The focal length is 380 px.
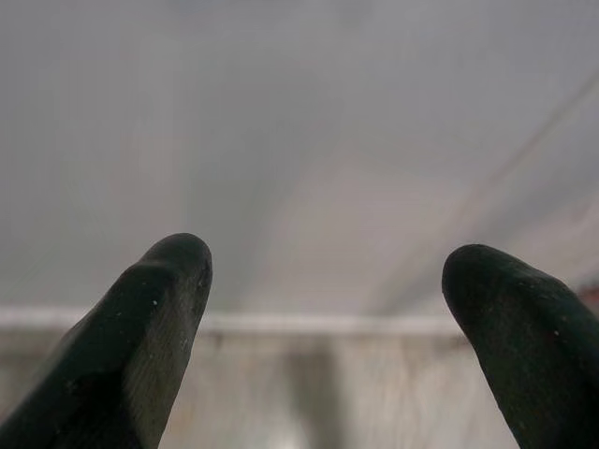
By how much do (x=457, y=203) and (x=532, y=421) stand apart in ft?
0.988

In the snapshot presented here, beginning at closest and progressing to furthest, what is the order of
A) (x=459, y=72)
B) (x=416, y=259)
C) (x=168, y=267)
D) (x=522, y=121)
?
1. (x=168, y=267)
2. (x=459, y=72)
3. (x=522, y=121)
4. (x=416, y=259)

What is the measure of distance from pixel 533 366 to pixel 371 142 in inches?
8.45

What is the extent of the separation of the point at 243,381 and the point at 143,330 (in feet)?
2.122

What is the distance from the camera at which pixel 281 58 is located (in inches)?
7.89

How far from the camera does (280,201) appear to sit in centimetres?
32.6

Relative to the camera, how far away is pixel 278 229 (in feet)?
1.212

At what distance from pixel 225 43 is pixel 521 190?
28.3cm

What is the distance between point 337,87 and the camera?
0.725 feet

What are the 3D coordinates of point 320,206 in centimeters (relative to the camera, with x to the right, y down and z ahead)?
(1.6, -1.6, 33.6)

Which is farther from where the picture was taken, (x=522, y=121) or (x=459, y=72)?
(x=522, y=121)

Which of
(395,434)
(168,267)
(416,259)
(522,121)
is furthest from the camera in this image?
(395,434)

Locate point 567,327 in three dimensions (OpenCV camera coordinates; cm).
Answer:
(4.4, 1.7, 6.2)

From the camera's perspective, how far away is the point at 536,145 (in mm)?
282

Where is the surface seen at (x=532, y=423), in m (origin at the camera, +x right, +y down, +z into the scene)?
(0.042, 0.036, 0.069)

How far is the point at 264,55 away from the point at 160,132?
0.089 meters

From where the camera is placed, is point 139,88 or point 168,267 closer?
point 168,267

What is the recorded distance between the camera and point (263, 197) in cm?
31.9

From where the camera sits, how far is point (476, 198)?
344 millimetres

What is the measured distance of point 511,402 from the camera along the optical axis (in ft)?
0.248

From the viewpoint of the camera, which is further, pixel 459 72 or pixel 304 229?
pixel 304 229

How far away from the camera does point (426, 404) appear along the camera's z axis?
2.323ft
